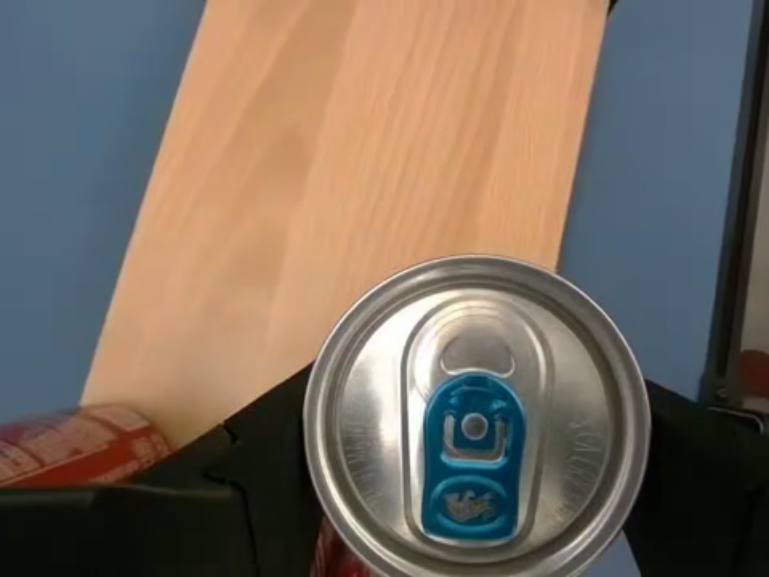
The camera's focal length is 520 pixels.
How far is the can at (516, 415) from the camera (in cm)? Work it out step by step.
Physical size ≈ 5.2 cm
Edges: (305, 415), (649, 415)
Size in pixels = 649 − 305 = 344 px
Depth = focal length × physical size ÷ size in pixels = 520 × 5.2 ÷ 344 = 7.9 cm
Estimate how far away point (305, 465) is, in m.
0.082
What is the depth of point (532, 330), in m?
0.082
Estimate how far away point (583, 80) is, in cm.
26.1
